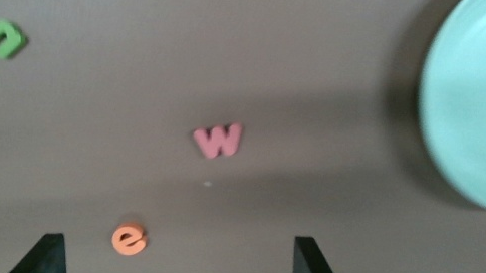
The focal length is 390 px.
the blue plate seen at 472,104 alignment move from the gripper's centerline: Right 22 cm, up 4 cm
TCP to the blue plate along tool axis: 14 cm
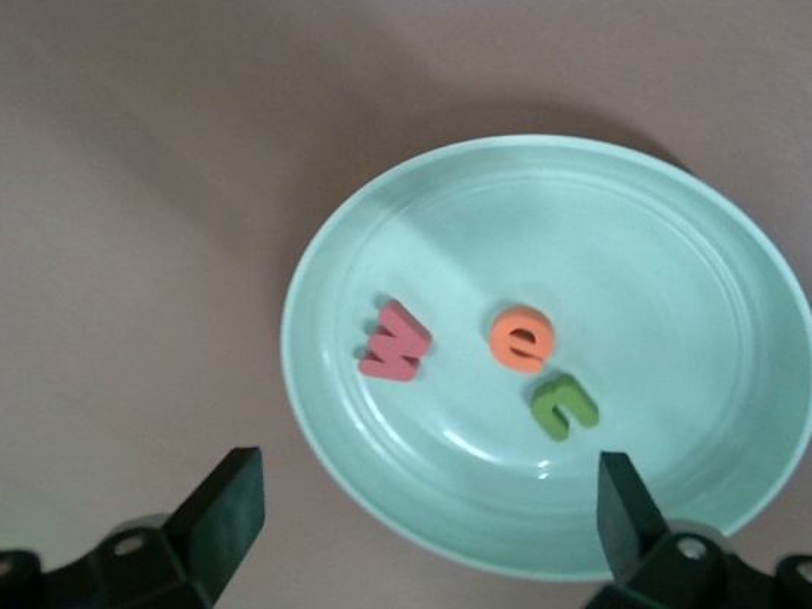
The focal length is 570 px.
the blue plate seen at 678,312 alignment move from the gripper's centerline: Right 9 cm, up 3 cm
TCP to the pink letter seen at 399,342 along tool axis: 7 cm
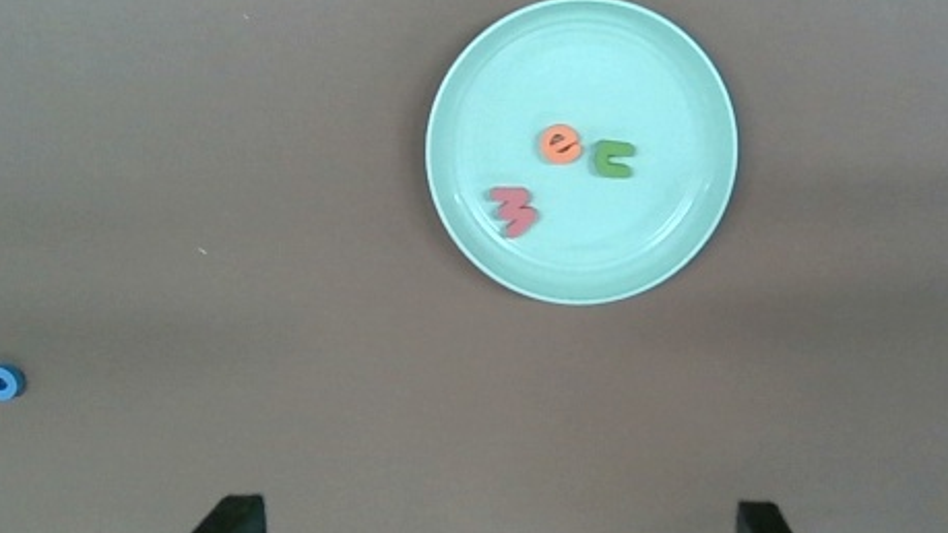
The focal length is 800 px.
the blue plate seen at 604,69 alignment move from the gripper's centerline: Right 4 cm, up 12 cm
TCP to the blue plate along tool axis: 37 cm
